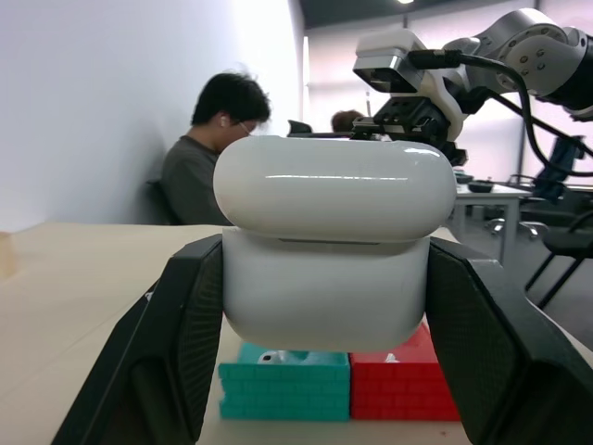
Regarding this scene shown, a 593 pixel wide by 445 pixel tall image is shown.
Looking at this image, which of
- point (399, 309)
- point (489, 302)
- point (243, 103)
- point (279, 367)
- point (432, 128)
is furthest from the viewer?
point (243, 103)

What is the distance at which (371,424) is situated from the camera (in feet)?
0.69

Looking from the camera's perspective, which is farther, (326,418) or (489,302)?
(326,418)

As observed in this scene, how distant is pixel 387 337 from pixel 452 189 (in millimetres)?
38

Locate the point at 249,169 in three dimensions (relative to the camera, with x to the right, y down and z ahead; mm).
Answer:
(-10, -12, 79)

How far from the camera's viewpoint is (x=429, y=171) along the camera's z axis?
0.08 meters

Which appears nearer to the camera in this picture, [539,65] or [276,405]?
[276,405]

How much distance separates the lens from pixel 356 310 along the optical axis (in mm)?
86

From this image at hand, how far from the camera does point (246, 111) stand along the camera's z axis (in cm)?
104.1

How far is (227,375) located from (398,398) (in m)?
0.10

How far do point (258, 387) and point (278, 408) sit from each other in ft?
0.06

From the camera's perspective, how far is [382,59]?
263 millimetres

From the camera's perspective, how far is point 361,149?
3.20 inches

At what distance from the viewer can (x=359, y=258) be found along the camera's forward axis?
0.09 metres

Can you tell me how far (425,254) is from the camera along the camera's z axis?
89 mm

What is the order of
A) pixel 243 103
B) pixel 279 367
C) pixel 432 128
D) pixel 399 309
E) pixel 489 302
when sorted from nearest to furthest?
pixel 489 302 → pixel 399 309 → pixel 279 367 → pixel 432 128 → pixel 243 103

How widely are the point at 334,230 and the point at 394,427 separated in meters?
0.18

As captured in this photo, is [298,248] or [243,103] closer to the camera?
[298,248]

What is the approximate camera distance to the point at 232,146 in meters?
0.09

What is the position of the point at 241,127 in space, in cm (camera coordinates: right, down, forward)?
(-15.4, -27.4, 104.9)

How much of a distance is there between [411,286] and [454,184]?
26mm

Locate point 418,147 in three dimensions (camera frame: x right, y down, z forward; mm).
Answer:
(28, -17, 83)
